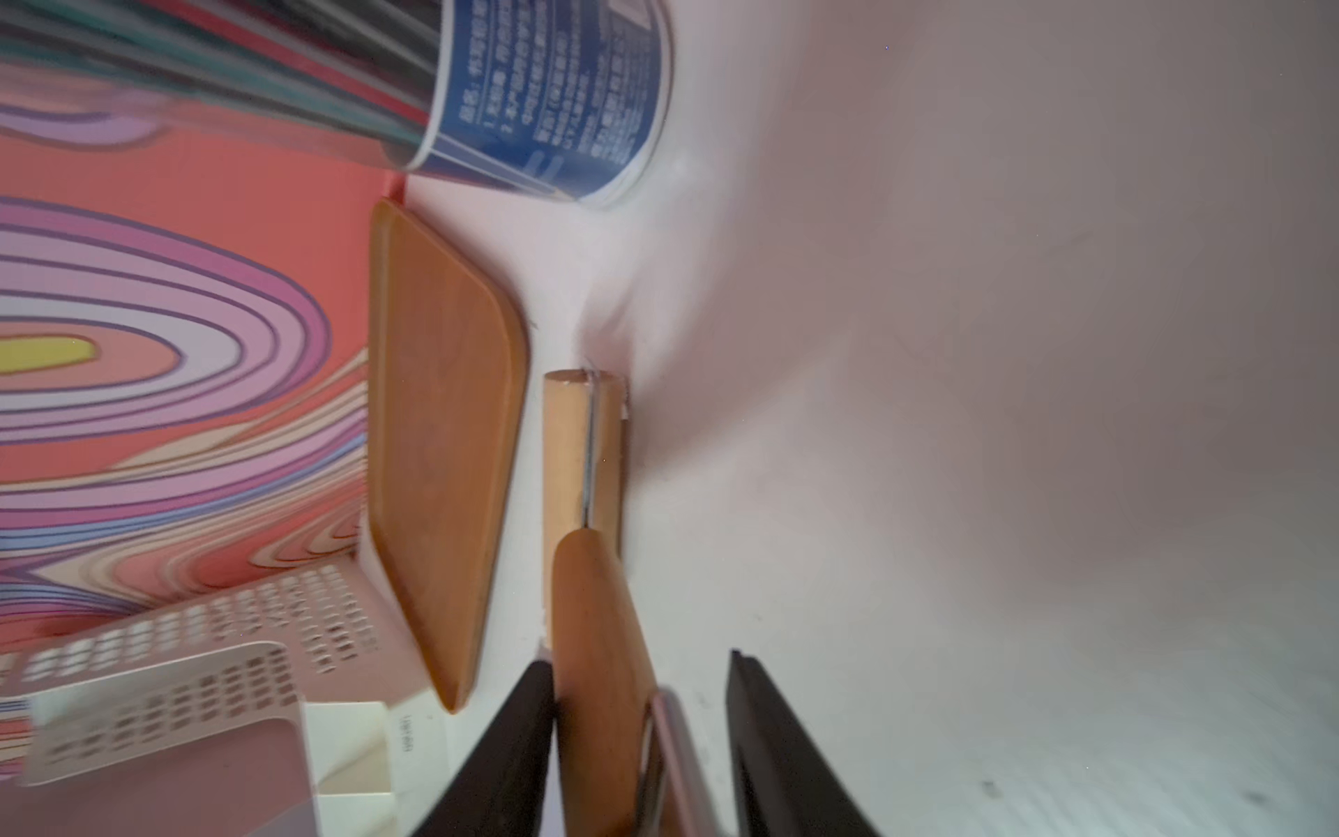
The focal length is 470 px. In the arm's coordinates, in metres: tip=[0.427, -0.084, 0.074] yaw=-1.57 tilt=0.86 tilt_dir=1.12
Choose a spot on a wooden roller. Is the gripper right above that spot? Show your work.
Wooden roller: at (581, 450)
Spot straight below the gripper: (653, 686)
Error right in the picture: about -0.077 m
Error up in the picture: about 0.029 m
Picture right, in the arm's axes = (cos(yaw), sin(yaw)) = (cos(-1.57), sin(-1.57)) = (0.001, -1.000)
Picture up, in the arm's axes = (-sin(yaw), cos(yaw)) = (1.000, 0.001)
Move = error right * picture right + error up * picture up = -0.077 * (0.001, -1.000) + 0.029 * (1.000, 0.001) = (0.029, 0.077) m
Target = tip + move = (0.427, -0.084) + (0.029, 0.077) = (0.456, -0.007) m
Distance to move = sqrt(0.029^2 + 0.077^2) = 0.082 m
Lined up (within 0.02 m)? 0.082 >= 0.02, so no
